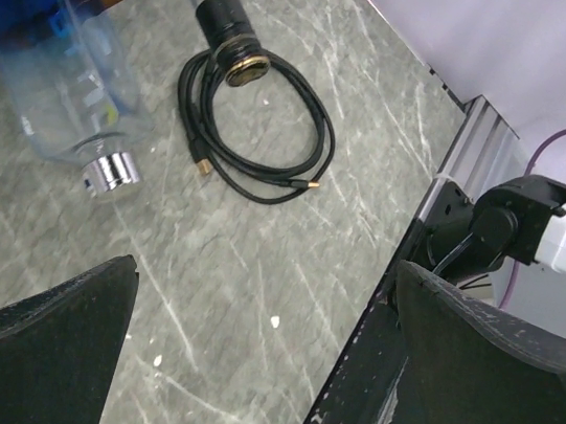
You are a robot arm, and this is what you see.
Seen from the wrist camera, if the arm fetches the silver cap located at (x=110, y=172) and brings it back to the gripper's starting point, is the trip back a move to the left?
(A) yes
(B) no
B
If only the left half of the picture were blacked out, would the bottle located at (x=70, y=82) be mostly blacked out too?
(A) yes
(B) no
A
